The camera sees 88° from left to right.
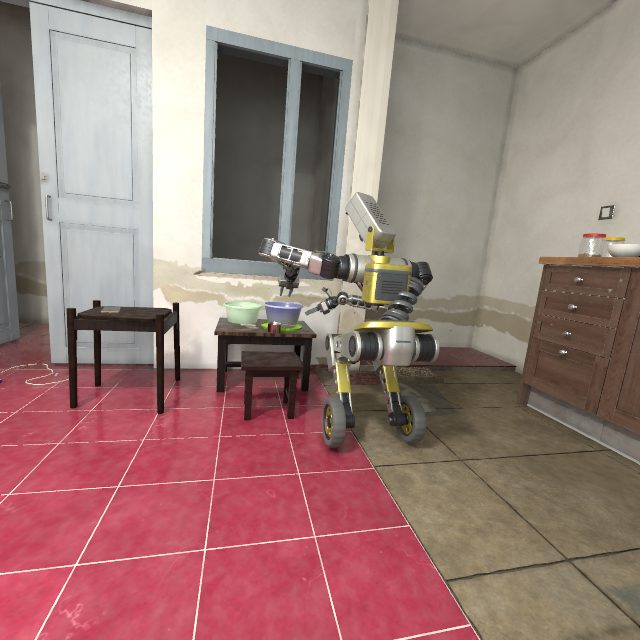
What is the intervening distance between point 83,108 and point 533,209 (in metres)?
3.210

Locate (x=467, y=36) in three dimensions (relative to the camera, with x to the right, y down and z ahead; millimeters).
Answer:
(1152, -2213, 2563)

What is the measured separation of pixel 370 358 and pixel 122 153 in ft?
6.298

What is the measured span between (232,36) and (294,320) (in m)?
1.693

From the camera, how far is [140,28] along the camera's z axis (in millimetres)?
1861

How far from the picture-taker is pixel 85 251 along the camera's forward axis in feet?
6.586

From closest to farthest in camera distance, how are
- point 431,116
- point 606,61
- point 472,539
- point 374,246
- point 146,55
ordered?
point 472,539
point 374,246
point 146,55
point 606,61
point 431,116

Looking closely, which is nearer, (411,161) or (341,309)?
(341,309)

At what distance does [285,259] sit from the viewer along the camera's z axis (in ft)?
4.742

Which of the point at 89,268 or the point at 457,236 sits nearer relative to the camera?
the point at 89,268

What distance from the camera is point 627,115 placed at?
2.042m

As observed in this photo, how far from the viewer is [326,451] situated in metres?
1.373

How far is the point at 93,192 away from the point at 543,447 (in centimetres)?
280.0

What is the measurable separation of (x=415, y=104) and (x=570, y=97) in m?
1.108

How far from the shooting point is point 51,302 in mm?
2014

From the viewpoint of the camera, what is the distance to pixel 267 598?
0.760 meters

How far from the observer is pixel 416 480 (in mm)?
1233

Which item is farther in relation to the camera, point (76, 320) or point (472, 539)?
point (76, 320)

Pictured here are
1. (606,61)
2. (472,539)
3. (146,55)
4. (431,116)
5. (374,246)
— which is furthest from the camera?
(431,116)

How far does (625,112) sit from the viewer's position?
2.053 m

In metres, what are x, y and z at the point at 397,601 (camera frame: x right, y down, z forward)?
(0.184, 0.667, 0.778)

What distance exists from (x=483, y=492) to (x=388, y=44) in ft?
8.311

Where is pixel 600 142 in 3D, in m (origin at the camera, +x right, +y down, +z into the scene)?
(1.873, -1.185, 2.192)
